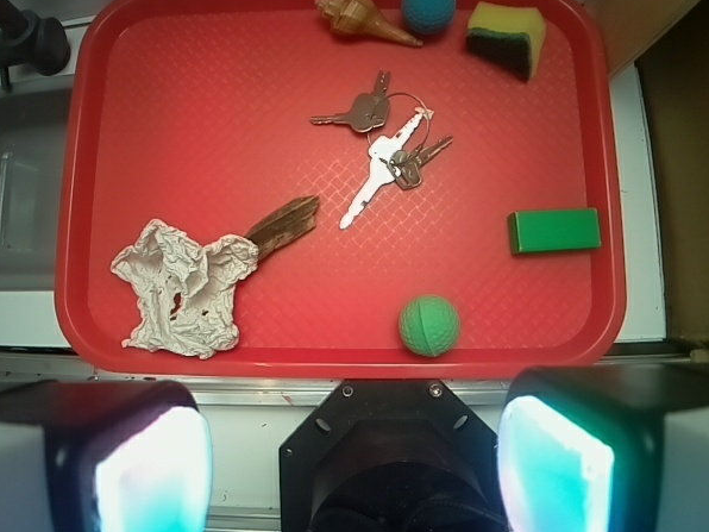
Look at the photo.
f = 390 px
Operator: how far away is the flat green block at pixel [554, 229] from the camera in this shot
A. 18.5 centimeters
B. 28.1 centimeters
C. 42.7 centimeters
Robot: B
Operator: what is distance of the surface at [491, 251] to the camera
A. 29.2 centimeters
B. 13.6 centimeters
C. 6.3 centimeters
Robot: A
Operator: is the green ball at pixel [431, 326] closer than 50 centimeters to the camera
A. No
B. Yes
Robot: B
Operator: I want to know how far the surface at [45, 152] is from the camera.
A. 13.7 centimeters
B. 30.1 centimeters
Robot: B
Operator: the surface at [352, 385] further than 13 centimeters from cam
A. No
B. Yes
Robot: B
